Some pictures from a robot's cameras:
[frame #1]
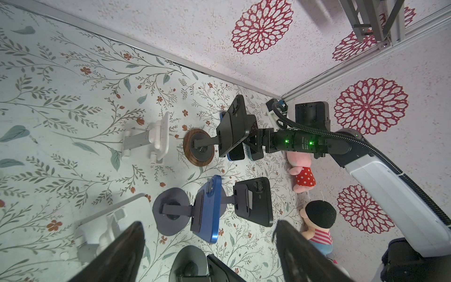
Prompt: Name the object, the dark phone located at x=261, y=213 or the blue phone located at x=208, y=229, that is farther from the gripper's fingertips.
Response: The dark phone

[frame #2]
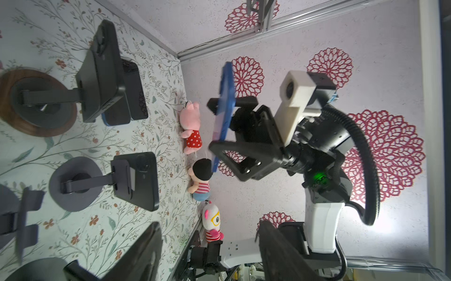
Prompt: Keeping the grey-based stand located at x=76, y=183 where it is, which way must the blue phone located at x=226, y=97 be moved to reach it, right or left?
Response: Left

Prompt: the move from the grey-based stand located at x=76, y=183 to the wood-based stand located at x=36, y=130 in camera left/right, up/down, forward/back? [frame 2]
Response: Left: 3.5 cm / up: 7.9 cm / back: 2.6 cm

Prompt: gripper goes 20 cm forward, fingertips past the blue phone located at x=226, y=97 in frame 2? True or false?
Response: True

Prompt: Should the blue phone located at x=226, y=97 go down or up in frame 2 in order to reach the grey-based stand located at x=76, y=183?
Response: Down

